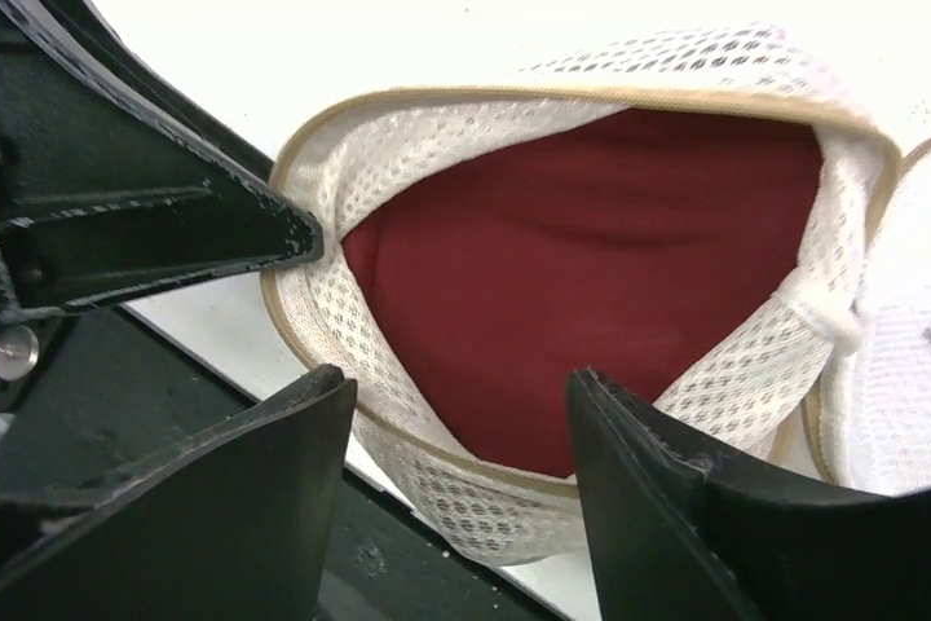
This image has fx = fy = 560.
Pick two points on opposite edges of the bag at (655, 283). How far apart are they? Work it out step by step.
Actual size ~ 16.2 cm
Endpoints: (301, 359), (866, 239)
Size in the image = sqrt((866 - 301)**2 + (359 - 239)**2) = 578 px
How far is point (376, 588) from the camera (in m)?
0.244
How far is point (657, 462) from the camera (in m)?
0.083
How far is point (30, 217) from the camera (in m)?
0.134
